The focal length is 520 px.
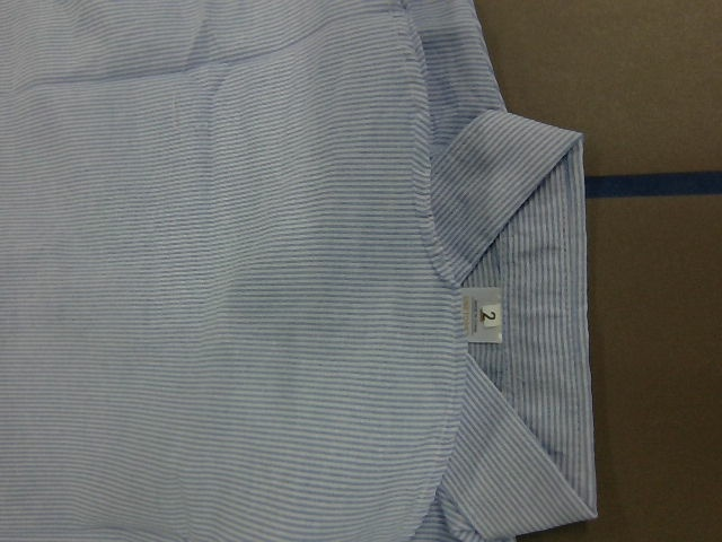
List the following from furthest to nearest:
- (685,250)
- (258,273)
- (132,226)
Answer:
(132,226) > (258,273) > (685,250)

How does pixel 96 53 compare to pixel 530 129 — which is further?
pixel 96 53

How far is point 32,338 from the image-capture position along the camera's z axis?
31.4 centimetres

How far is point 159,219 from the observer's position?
11.56 inches

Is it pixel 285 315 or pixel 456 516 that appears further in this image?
pixel 285 315

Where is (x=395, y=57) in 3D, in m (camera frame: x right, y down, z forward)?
(0.015, -0.099, 0.244)

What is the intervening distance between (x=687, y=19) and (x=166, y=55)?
26.4cm

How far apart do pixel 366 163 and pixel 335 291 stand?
0.205 feet

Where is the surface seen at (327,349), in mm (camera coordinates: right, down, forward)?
(-16, 37, 241)

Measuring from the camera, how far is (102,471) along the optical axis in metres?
0.288

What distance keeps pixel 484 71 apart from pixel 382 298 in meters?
0.118

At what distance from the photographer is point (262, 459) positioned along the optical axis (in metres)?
0.243

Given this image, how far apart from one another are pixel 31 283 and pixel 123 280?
0.069 m

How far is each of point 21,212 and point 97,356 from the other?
10.6cm

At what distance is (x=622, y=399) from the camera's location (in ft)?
0.729

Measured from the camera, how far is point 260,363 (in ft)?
0.815

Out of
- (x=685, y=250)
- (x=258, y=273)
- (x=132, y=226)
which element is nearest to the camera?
(x=685, y=250)

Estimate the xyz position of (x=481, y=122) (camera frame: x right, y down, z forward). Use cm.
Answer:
(5.4, -6.7, 23.8)

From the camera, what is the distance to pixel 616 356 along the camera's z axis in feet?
0.736

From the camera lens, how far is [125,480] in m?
0.282

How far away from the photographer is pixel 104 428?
29.1 centimetres

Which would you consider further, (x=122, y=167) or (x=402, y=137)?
(x=122, y=167)

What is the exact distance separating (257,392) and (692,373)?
0.620 ft
